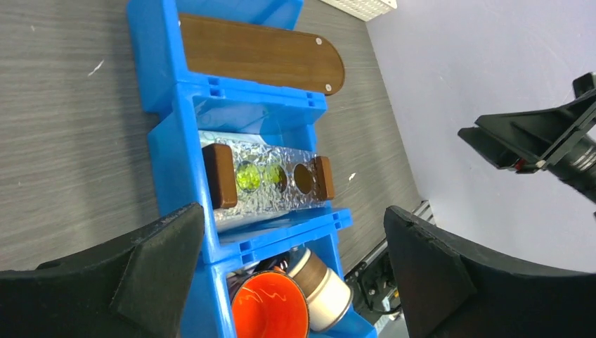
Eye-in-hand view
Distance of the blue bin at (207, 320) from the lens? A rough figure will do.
Roughly 0.25 metres.

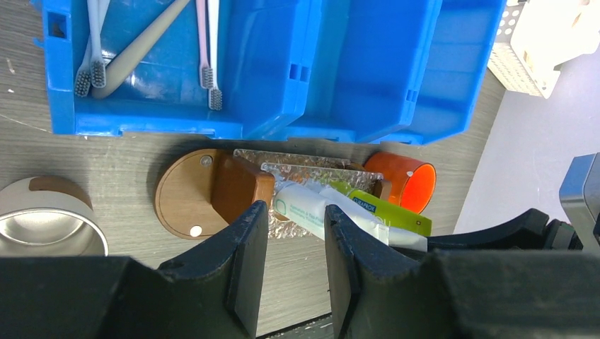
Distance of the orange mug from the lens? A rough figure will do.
Roughly 0.43 metres.

